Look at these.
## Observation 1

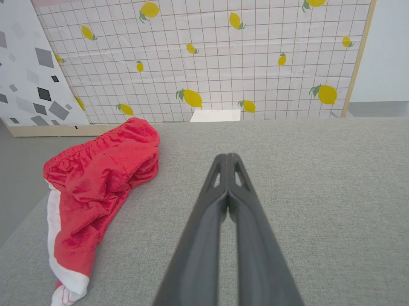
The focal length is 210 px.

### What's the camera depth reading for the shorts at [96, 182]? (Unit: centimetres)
25.8 centimetres

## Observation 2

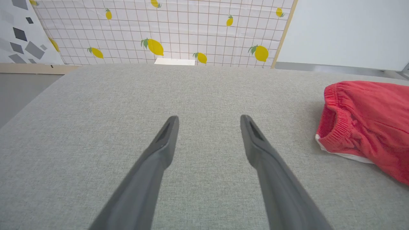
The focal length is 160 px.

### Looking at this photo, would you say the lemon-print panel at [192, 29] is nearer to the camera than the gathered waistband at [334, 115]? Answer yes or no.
No

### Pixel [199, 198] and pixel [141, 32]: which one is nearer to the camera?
Pixel [199, 198]

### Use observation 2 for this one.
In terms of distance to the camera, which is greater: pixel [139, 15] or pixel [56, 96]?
Pixel [139, 15]

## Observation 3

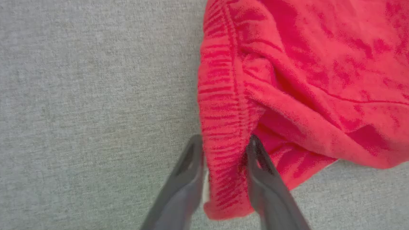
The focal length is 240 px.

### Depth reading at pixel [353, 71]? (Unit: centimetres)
14.3 centimetres

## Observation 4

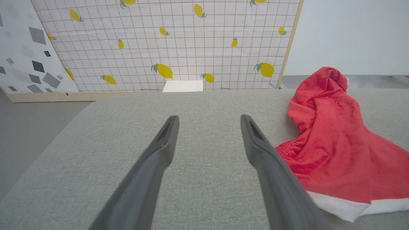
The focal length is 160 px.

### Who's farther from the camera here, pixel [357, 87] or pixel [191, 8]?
Pixel [357, 87]

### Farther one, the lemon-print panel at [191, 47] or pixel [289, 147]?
The lemon-print panel at [191, 47]

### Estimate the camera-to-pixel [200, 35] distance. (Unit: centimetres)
78.2 centimetres

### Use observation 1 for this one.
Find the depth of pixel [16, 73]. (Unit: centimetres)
100.2 centimetres

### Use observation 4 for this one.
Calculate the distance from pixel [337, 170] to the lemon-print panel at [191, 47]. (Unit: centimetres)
78.2 centimetres

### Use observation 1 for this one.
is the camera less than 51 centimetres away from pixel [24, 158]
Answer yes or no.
No

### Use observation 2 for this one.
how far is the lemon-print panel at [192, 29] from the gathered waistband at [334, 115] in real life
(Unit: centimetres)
75.0 centimetres

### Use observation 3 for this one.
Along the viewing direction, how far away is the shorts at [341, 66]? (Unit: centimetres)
14.0 centimetres

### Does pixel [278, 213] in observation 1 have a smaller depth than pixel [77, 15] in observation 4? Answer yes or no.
Yes

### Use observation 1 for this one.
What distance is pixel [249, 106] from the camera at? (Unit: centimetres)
92.9 centimetres

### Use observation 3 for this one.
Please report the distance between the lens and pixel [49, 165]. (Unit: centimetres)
13.6 centimetres

